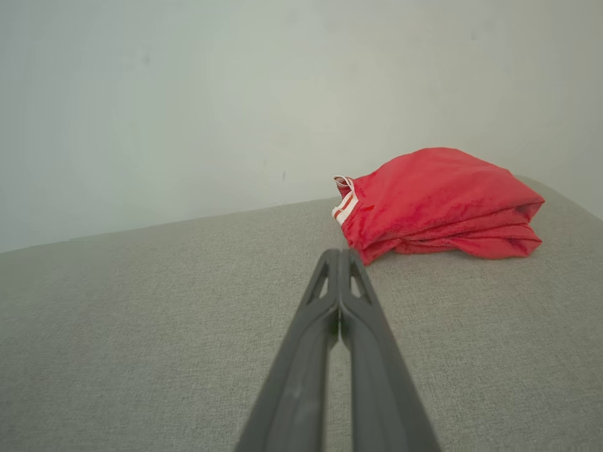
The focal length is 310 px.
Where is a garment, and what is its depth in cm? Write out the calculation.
Pixel: (438, 204)
Edge pixels: (334, 209), (544, 199)
Span in pixels = sqrt((544 - 334)^2 + (209 - 199)^2) = 210 px
True span ≈ 21.0 cm
Distance = focal length * true span / span in pixels = 310 * 21.0 / 210 = 31.0 cm
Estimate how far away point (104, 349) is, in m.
0.265
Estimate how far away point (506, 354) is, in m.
0.227
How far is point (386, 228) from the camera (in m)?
0.288
